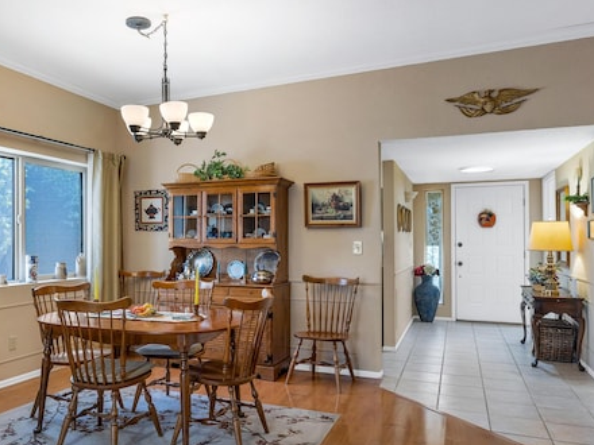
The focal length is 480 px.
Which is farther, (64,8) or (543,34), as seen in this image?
(543,34)

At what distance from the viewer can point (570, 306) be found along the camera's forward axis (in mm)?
4952

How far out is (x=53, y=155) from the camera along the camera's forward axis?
463 centimetres

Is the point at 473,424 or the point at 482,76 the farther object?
the point at 482,76

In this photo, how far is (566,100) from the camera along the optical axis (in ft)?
13.6

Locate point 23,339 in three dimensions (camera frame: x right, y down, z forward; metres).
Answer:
(-2.54, 1.08, 4.16)

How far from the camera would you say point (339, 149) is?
4.71m

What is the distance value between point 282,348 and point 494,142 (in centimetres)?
277

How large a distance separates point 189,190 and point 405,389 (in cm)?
275

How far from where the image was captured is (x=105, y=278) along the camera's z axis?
5027 mm

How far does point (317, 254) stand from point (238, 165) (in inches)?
48.7

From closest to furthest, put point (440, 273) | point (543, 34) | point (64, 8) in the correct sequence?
point (64, 8) → point (543, 34) → point (440, 273)

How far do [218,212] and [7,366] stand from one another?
2387mm

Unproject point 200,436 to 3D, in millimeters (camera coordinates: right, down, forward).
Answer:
(-638, 1411, 3052)

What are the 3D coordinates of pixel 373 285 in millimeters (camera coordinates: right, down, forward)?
(698, 591, 4559)

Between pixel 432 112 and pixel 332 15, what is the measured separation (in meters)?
1.36

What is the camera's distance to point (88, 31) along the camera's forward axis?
3649 mm

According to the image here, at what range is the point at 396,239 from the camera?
5834 mm

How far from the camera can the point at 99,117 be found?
5.22 m

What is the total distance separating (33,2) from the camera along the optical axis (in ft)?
10.3

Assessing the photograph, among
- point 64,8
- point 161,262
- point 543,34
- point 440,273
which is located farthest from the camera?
point 440,273

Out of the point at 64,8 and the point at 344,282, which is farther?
the point at 344,282

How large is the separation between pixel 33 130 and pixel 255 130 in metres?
2.16
